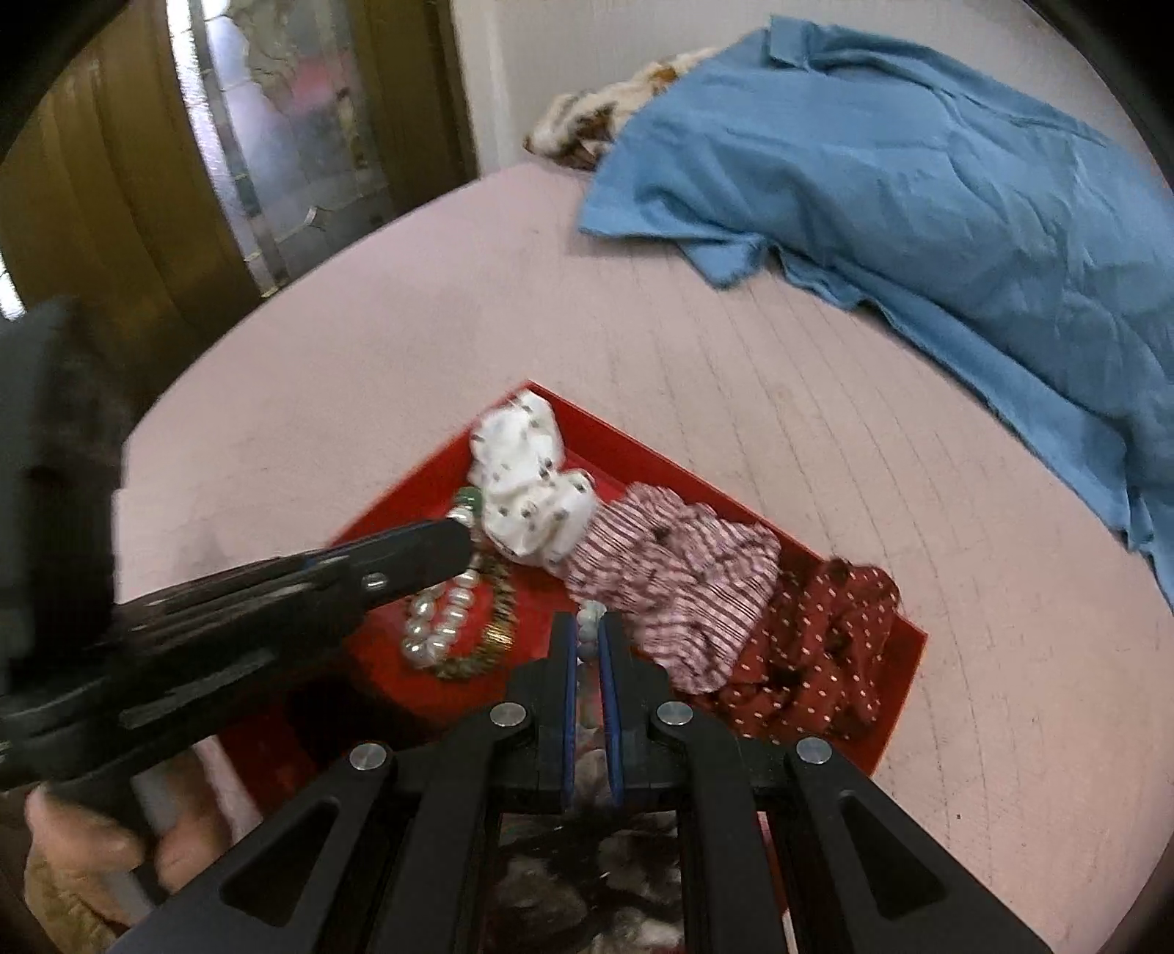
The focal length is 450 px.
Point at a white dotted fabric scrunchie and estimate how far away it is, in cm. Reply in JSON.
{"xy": [536, 514], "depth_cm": 16.7}
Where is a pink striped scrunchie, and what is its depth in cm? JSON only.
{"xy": [690, 577], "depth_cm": 15.8}
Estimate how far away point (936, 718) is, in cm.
15.2
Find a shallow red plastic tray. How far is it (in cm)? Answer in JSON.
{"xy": [266, 756], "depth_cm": 13.6}
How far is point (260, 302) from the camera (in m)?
0.65
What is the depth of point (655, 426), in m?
0.26
